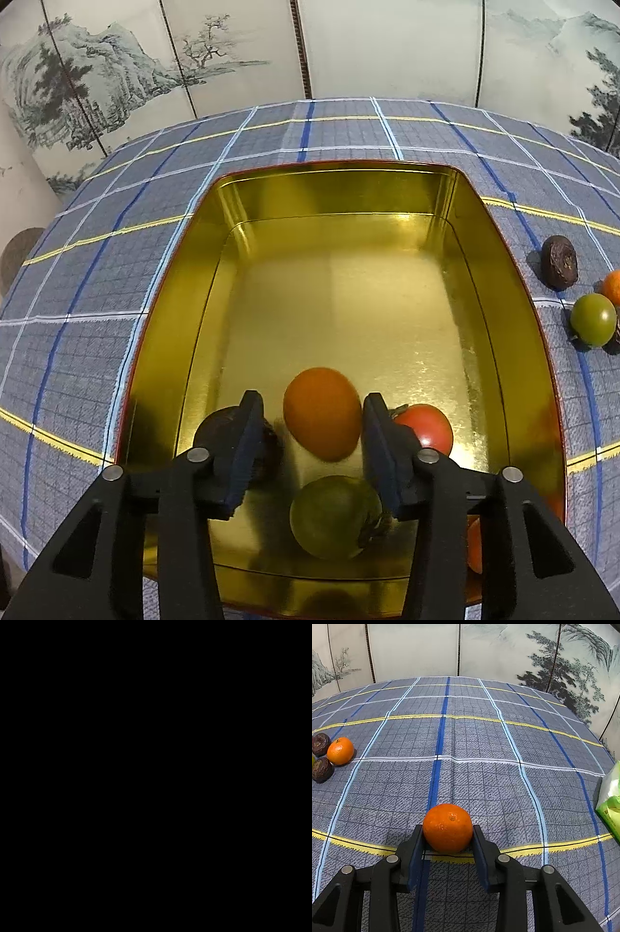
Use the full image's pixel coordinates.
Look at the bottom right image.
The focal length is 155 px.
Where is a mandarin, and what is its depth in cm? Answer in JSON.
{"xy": [447, 827], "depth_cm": 10.1}
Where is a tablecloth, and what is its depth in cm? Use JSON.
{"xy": [448, 740], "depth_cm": 20.2}
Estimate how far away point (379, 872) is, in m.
0.063
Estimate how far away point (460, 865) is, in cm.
11.1
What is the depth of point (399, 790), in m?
0.153
